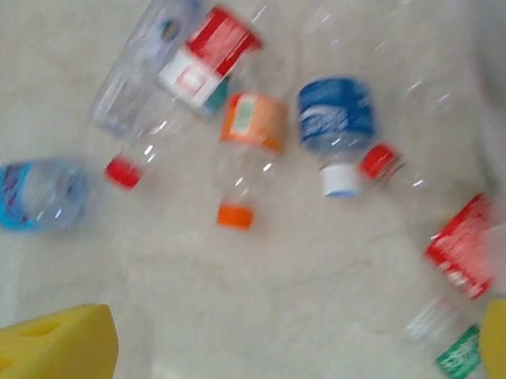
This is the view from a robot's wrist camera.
If the green label near (x=460, y=359) were dragged vertically to the bottom of the photo, would the bottom-right quarter contain it?
yes
Scanning the photo from right to left, which object comes up first: the green label near (x=460, y=359) or the orange cap near (x=236, y=216)?
the green label
